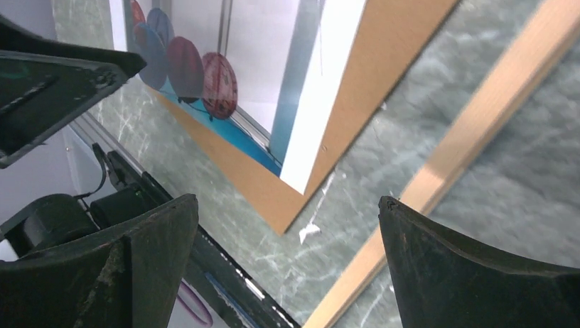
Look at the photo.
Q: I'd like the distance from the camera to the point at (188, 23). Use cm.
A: 27.7 centimetres.
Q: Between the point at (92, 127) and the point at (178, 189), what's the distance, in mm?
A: 236 millimetres.
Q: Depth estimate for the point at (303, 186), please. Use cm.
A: 25.0 centimetres.
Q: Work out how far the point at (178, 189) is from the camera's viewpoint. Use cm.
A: 40.2 centimetres.
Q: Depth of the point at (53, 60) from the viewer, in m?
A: 0.183 metres.
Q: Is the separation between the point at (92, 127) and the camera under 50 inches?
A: Yes.
